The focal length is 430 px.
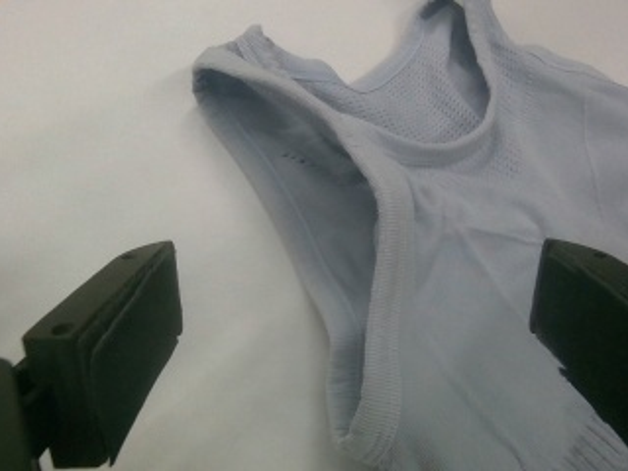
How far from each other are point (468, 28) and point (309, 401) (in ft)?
0.865

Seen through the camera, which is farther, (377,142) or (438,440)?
(377,142)

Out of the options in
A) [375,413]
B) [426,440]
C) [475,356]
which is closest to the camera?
[375,413]

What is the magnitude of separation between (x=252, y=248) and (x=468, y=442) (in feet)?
0.406

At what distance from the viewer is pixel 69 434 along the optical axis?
0.064 m

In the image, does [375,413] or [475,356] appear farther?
[475,356]

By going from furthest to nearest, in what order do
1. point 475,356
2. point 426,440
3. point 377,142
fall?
1. point 377,142
2. point 475,356
3. point 426,440

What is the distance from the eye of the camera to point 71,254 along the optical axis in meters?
0.176

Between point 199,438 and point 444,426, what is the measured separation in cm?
9.9

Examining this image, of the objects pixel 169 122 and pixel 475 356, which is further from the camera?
pixel 169 122

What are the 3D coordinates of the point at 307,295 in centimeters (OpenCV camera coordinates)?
(-0.3, 2.7, 19.0)

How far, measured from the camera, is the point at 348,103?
24.5 cm

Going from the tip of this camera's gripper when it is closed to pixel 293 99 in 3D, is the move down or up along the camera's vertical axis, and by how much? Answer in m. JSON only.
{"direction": "up", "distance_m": 0.069}

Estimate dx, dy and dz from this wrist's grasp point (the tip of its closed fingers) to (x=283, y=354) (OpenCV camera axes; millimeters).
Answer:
(-23, 43, 64)

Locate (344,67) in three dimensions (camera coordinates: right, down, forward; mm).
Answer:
(19, -102, 258)

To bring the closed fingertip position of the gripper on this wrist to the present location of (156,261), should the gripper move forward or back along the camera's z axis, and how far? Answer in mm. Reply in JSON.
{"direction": "back", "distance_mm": 26}

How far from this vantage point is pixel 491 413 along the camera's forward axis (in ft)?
0.603

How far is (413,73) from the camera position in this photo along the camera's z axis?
269 millimetres

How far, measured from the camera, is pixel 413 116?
252 millimetres

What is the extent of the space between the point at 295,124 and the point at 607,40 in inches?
11.20

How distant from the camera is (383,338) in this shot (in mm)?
140

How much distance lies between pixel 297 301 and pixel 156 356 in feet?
0.349

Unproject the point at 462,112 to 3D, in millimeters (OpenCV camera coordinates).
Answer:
(92, -76, 263)

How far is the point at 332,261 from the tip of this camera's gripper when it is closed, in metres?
0.087

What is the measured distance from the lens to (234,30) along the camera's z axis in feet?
0.829

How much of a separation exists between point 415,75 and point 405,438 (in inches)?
8.24

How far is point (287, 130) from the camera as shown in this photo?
0.220 meters
